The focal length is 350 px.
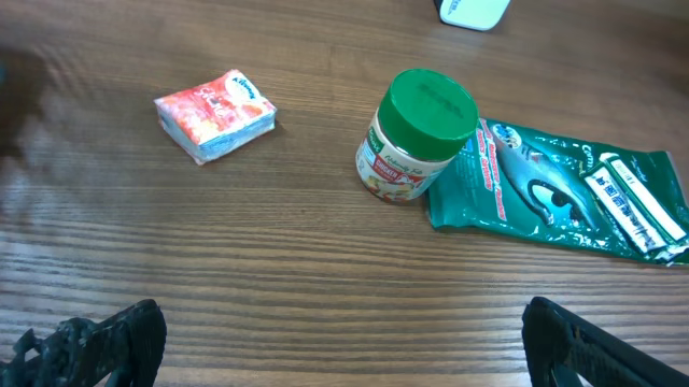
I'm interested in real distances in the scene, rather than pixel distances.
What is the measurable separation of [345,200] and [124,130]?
0.17 metres

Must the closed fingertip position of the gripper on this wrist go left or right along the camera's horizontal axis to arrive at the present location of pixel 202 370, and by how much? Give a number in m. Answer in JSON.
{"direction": "left", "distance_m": 0.080}

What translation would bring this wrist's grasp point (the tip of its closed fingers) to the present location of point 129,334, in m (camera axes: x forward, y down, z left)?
(-0.017, -0.002, 0.048)

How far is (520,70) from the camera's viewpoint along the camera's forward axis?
0.45 metres

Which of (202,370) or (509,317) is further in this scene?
(509,317)

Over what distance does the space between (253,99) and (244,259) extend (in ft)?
0.40

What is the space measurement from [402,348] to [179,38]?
32.8 cm

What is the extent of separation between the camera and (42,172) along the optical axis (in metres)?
0.23

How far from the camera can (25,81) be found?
26.0 centimetres

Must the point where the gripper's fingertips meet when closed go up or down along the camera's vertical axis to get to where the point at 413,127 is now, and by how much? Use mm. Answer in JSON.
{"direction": "up", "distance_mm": 76}

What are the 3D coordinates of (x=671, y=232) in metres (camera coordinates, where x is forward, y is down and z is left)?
(0.303, 0.034, -0.286)

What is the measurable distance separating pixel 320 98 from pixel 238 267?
0.579 feet

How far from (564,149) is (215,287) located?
1.185 ft

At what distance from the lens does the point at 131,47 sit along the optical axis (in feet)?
0.99

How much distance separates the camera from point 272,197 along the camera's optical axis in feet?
0.86

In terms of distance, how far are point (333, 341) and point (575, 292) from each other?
21.1cm

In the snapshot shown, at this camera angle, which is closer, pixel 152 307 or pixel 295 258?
pixel 152 307

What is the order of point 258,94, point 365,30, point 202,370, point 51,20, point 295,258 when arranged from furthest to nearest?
point 365,30 > point 51,20 > point 258,94 > point 295,258 > point 202,370

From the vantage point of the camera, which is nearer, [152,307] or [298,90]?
[152,307]

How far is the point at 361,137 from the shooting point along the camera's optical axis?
317 mm

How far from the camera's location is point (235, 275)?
227mm

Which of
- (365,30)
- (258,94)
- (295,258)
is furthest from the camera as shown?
(365,30)

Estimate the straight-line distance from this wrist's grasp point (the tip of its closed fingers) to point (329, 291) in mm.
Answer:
147

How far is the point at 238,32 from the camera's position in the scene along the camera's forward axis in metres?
0.35

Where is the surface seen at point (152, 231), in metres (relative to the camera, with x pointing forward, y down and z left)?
(0.228, 0.025, 0.127)

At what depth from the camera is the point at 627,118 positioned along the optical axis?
1.485 ft

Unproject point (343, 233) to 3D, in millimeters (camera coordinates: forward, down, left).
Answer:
(263, 30, 1)
